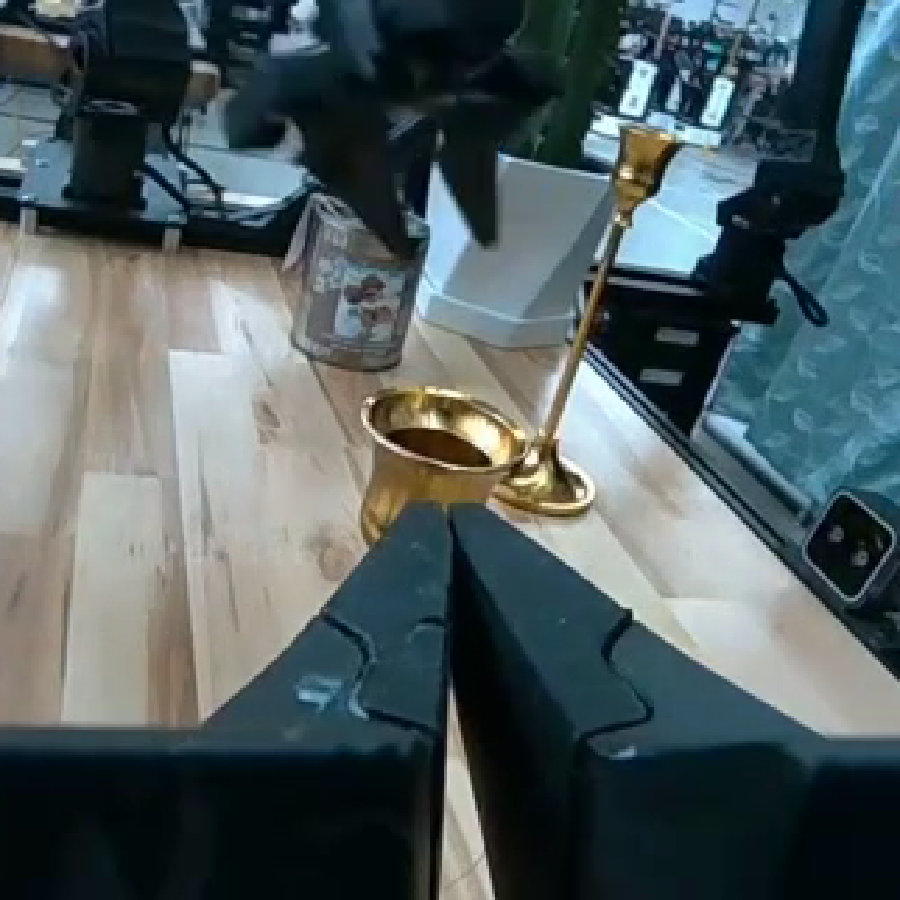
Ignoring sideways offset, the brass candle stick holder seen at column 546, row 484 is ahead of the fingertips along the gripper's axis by 0.356 m.
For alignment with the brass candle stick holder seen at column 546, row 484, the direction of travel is right.
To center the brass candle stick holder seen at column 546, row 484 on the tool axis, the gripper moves 0.085 m to the right and 0.155 m down.
